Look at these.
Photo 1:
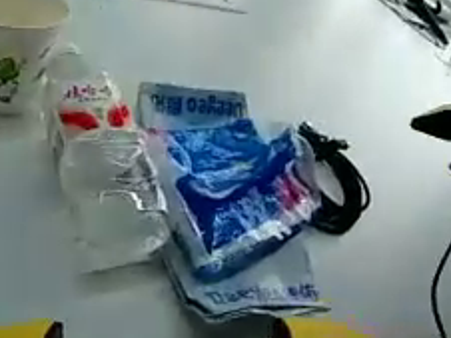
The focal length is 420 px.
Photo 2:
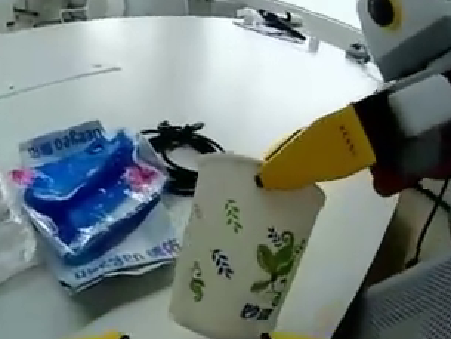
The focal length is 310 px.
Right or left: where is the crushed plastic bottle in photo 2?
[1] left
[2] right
1
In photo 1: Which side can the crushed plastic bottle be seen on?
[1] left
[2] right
1
